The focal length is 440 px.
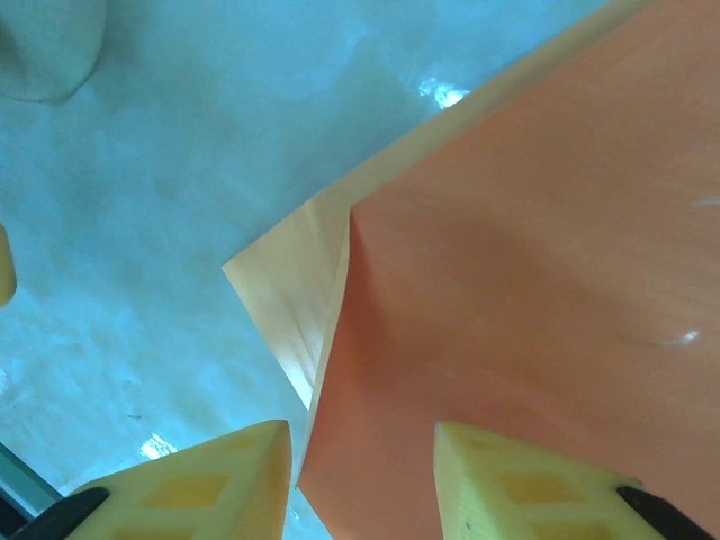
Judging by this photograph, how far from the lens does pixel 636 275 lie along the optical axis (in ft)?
0.279

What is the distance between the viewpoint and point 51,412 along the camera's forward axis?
0.605ft

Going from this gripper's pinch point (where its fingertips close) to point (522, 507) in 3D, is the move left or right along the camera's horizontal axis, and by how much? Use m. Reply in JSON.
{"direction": "right", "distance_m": 0.021}

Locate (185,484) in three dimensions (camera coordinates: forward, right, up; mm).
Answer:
(71, -28, -34)

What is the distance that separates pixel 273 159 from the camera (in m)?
0.108

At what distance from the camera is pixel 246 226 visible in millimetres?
117

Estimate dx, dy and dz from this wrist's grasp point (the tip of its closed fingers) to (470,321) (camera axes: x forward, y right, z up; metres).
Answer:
(0.008, 0.025, 0.025)

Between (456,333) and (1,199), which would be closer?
(456,333)

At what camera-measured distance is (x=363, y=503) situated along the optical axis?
130mm

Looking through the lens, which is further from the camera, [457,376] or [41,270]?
[41,270]

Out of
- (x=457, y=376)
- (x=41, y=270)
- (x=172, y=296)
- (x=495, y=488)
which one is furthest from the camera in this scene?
(x=41, y=270)

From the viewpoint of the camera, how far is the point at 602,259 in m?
0.086

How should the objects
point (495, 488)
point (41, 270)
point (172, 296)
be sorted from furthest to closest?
point (41, 270), point (172, 296), point (495, 488)

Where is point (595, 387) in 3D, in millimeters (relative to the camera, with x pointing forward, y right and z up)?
(94, 51, -24)

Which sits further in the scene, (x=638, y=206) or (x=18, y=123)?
(x=18, y=123)

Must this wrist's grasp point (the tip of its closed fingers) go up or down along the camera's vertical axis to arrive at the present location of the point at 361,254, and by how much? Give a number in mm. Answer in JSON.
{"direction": "up", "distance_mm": 40}

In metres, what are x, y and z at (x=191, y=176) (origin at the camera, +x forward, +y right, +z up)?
(0.120, -0.046, 0.027)

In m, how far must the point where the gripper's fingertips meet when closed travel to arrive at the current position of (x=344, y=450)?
0.037

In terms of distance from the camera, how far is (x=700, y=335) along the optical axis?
0.084 metres

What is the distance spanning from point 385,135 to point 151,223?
0.252 ft

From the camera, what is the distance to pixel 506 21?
3.19 inches

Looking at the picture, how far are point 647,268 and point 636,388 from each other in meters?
0.026

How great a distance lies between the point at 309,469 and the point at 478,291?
0.078m

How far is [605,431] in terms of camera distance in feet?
0.315

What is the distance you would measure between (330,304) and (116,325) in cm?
8.4

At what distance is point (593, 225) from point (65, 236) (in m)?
0.157

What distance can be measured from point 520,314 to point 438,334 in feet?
0.064
